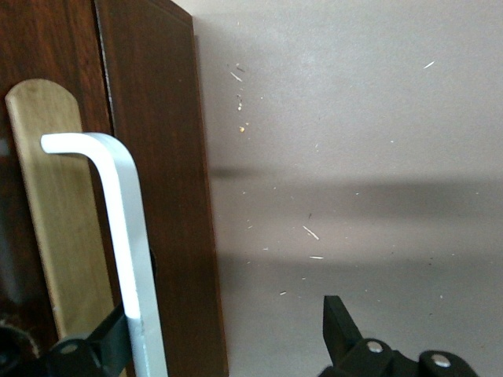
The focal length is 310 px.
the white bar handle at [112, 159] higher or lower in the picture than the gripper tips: higher
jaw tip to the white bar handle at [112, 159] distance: 0.099 m
